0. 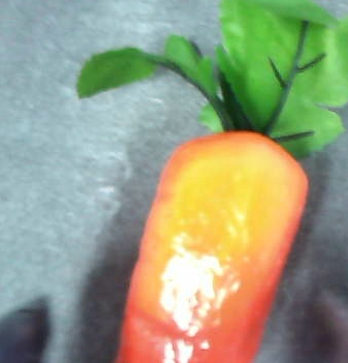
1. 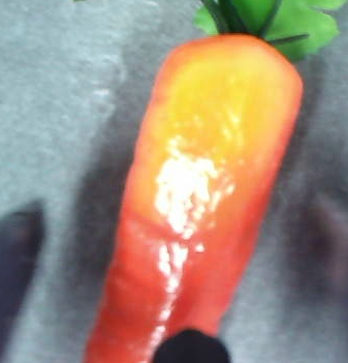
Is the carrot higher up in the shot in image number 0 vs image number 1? no
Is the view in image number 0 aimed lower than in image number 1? no
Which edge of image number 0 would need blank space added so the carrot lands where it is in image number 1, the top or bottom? bottom
